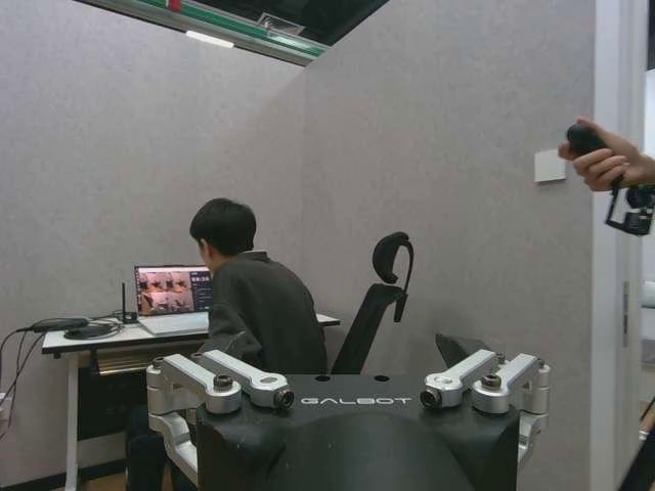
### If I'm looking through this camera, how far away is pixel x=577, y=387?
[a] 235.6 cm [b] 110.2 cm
[b]

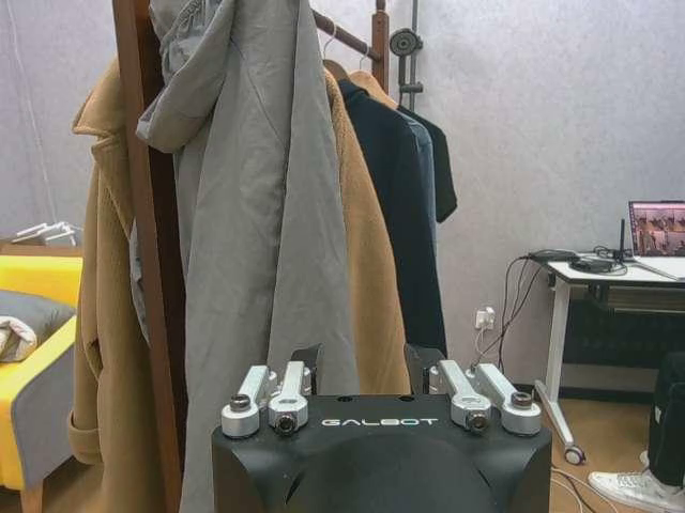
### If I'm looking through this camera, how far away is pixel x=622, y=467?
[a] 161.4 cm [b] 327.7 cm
[a]

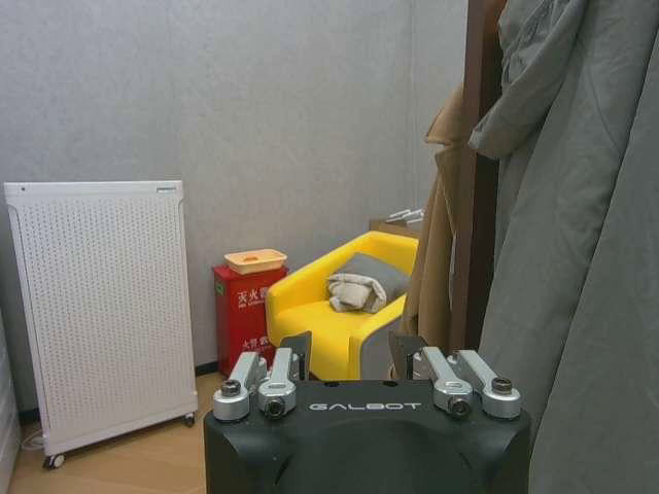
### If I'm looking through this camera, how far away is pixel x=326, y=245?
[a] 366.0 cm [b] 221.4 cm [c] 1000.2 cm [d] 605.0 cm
[b]

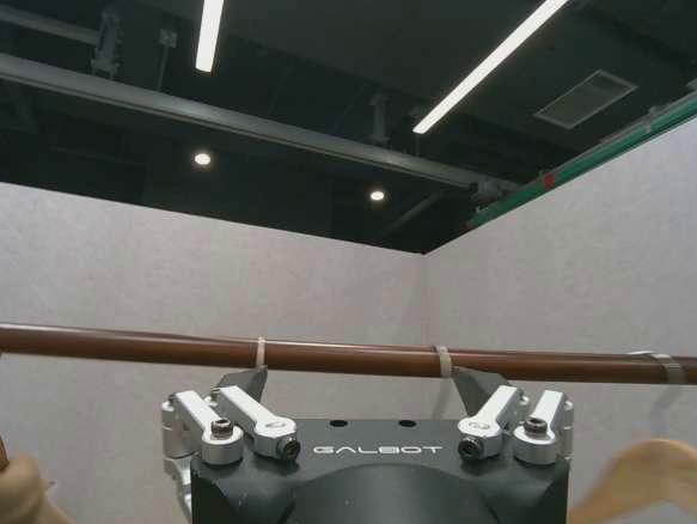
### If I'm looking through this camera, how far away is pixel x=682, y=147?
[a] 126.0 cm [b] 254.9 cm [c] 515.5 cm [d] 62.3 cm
[a]

